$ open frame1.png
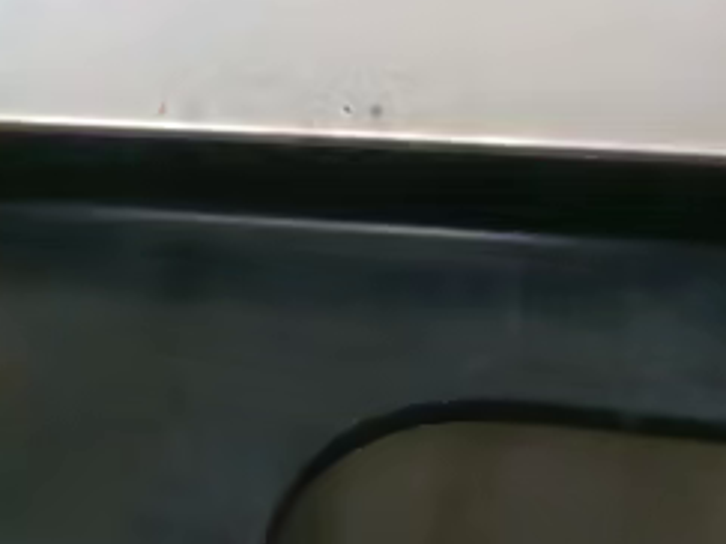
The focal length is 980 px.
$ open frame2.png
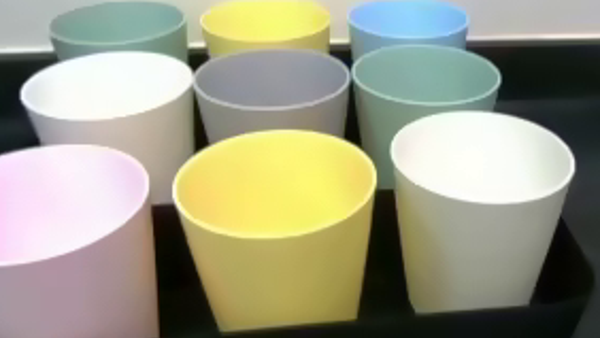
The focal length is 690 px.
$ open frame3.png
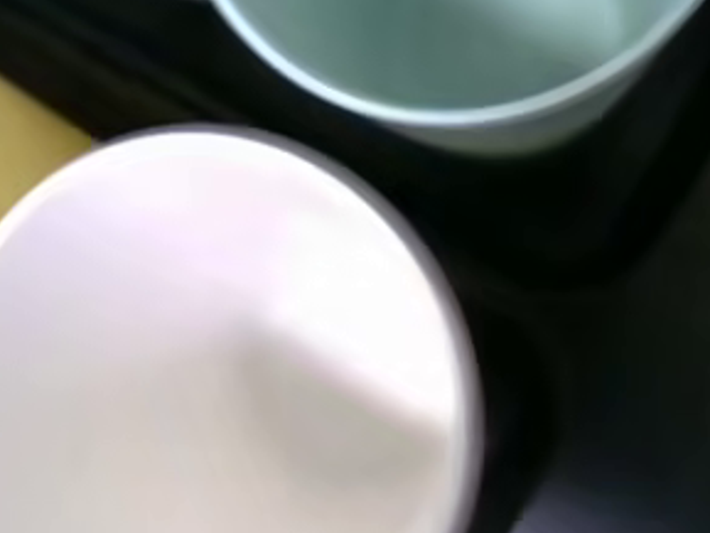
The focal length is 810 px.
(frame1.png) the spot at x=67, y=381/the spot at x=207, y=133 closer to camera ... the spot at x=67, y=381
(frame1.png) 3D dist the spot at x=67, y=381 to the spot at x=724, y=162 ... 12.6 inches
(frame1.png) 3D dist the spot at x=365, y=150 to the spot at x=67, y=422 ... 8.2 inches
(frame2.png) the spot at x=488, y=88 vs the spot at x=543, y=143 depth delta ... 2.8 inches
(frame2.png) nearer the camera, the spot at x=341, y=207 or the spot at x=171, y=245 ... the spot at x=341, y=207
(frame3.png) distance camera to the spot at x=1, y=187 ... 5.1 inches
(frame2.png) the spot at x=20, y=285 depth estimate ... 9.6 inches
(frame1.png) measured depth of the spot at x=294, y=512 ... 13.2 inches
